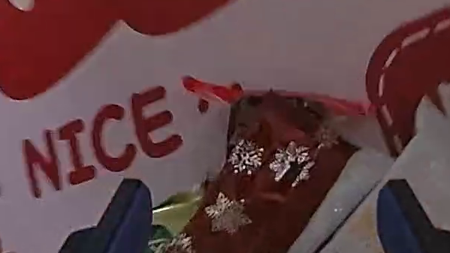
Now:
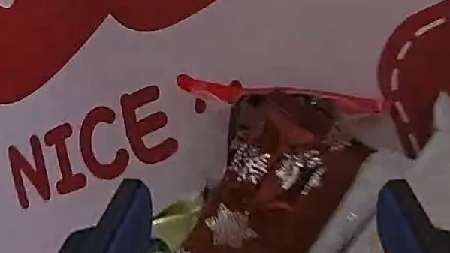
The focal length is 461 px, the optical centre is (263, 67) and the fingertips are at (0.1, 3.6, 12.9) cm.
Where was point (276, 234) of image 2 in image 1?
[269, 224]
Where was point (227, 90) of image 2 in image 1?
[228, 91]
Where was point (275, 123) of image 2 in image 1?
[269, 122]
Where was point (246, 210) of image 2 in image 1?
[242, 199]
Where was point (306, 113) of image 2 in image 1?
[298, 114]
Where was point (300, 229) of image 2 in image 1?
[291, 219]
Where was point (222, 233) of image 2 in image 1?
[220, 220]
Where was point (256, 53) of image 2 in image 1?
[256, 58]
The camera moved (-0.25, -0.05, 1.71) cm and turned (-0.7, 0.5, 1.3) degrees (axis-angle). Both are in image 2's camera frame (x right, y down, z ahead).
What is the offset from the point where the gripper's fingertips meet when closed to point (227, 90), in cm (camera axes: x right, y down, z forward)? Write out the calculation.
Match in image 1: (228, 91)
Lens distortion: small
Without the rotation = (228, 91) rotated by (0.7, -0.5, -1.3) degrees = (224, 86)
Disparity in y = 86 - 90 = -4 px, too small to triangulate
Estimated depth ≈ 18.3 cm
Right of the camera = (x - centre x) × depth / focal length = (227 - 263) × 18.3 / 461 = -1.4 cm
Down from the camera = (y - centre y) × depth / focal length = (90 - 67) × 18.3 / 461 = 0.9 cm
From the fingertips = (right, down, depth) - fingertips = (-1.4, 0.9, 18.3) - (0.1, 3.6, 12.9) = (-1.5, -2.7, 5.4) cm
Would the fingertips close on that exact spot? no
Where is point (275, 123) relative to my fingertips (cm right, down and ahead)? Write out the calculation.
Match in image 1: (269, 122)
Lens distortion: small
Without the rotation = (269, 122) rotated by (0.7, -0.5, -1.3) degrees = (266, 116)
Disparity in x = 266 - 275 = -9 px, too small to triangulate
Estimated depth ≈ 14.3 cm
Right of the camera = (x - centre x) × depth / focal length = (275 - 263) × 14.3 / 461 = 0.4 cm
Down from the camera = (y - centre y) × depth / focal length = (123 - 67) × 14.3 / 461 = 1.7 cm
From the fingertips = (right, down, depth) - fingertips = (0.4, 1.7, 14.3) - (0.1, 3.6, 12.9) = (0.3, -1.9, 1.4) cm
Would the fingertips close on that exact spot? no
